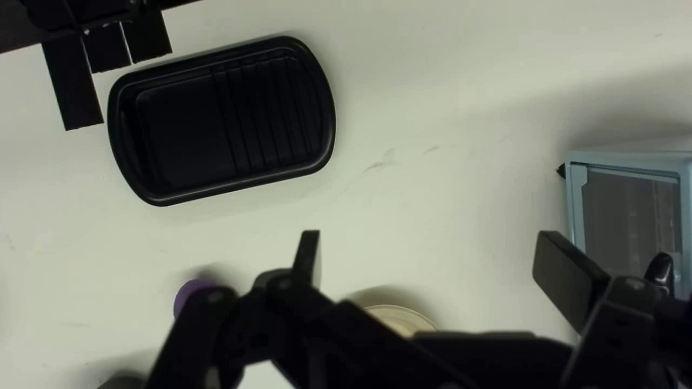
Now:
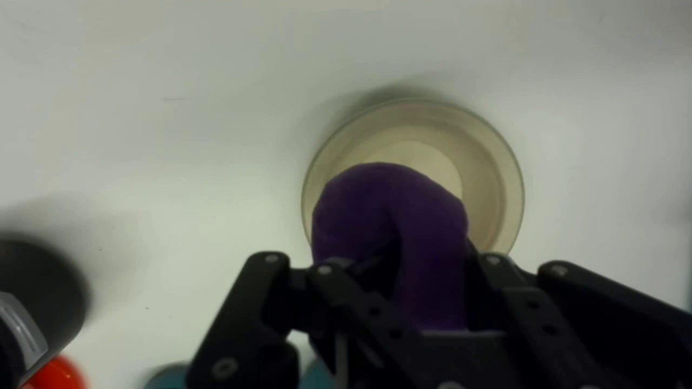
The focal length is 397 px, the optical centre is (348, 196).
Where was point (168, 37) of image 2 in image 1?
[247, 259]
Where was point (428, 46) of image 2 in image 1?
[396, 267]
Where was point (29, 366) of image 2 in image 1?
out of view
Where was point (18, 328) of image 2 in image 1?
out of view
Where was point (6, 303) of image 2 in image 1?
out of view
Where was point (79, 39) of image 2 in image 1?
[196, 259]
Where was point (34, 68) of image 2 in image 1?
[167, 274]
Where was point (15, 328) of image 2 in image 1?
out of view
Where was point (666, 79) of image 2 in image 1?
[536, 287]
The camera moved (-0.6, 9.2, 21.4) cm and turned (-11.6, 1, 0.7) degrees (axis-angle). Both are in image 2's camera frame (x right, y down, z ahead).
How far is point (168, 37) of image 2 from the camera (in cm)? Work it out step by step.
In image 1: (247, 259)
Lens distortion: small
Without the rotation = (247, 259) rotated by (11.6, -1, -0.7) degrees = (241, 179)
Parallax in y = 179 - 37 = 142 px
Pixels from centre = 179 - 196 = -17 px
Depth = (focal length × move down - pixels from centre × move ahead) / parallax = (397 × 9.2 - (-17) × 21.4) / 142 = (3652.4 - (-363.8)) / 142 = 4016.2 / 142 = 28.3 cm
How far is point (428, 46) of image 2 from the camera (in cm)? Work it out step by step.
In image 1: (396, 267)
Lens distortion: small
Without the rotation = (396, 267) rotated by (11.6, -1, -0.7) degrees = (389, 185)
Parallax in y = 185 - 46 = 139 px
Pixels from centre = 185 - 196 = -11 px
Depth = (focal length × move down - pixels from centre × move ahead) / parallax = (397 × 9.2 - (-11) × 21.4) / 139 = (3652.4 - (-235.4)) / 139 = 3887.8 / 139 = 28.0 cm
